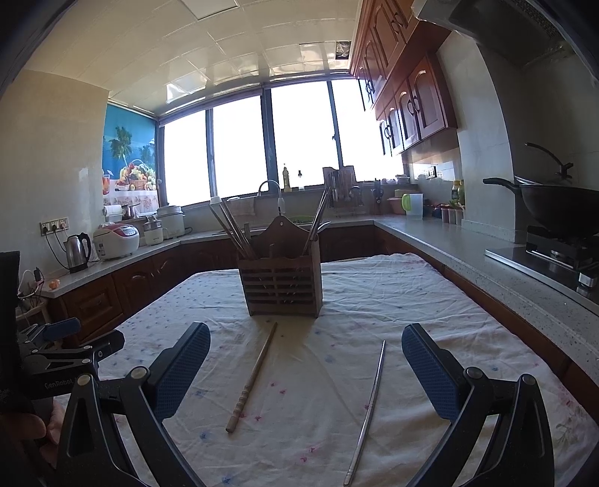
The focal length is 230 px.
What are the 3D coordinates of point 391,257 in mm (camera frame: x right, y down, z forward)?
(283, 0, 711)

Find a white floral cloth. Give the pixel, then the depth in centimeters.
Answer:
(374, 300), 45.4 centimeters

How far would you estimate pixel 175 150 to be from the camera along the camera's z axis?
2158 millimetres

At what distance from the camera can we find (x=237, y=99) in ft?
6.425

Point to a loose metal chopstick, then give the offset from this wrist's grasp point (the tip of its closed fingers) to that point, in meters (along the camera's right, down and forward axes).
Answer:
(370, 409), offset (0.068, 0.122, 0.066)

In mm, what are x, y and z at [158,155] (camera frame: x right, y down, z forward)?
(-1707, -1192, 2111)

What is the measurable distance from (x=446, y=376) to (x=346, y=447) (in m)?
0.160

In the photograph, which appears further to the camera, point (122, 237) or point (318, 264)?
point (122, 237)

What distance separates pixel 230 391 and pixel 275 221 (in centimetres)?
32.9

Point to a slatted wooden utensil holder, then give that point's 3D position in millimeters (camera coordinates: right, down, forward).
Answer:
(282,287), at (-41, 55, 420)

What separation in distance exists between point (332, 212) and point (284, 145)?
871mm

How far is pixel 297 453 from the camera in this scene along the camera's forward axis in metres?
0.152

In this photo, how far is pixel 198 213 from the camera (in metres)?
2.138

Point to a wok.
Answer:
[562,206]

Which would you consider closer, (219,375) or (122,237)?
(219,375)

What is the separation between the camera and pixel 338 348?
0.314m

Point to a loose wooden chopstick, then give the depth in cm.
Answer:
[253, 378], 26.2 cm

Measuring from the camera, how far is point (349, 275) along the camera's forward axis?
0.611 metres

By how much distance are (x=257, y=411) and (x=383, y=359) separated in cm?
17.3

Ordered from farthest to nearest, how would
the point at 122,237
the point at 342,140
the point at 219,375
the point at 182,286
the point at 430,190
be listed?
the point at 342,140, the point at 430,190, the point at 122,237, the point at 182,286, the point at 219,375

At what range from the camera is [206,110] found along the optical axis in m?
2.019

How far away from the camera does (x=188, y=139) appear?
6.966 ft
